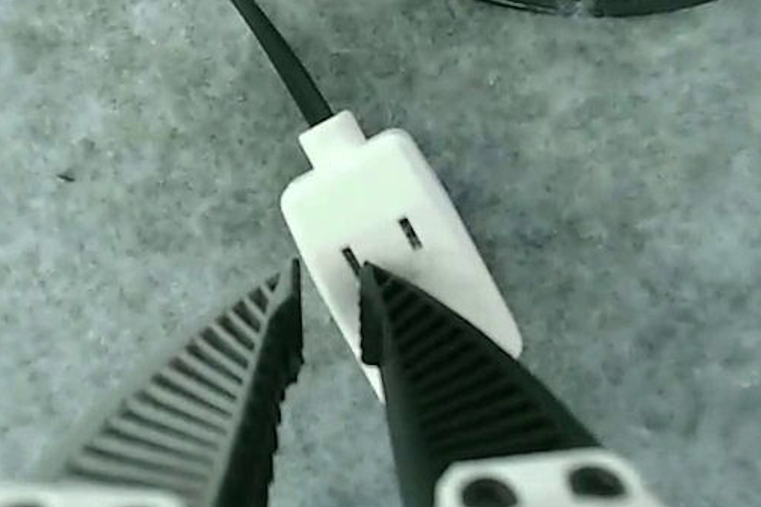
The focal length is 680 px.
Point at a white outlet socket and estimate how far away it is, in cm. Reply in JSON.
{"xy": [400, 246], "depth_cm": 12.9}
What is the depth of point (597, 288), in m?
0.14
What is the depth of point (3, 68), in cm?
13.3
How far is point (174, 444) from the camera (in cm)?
8.0
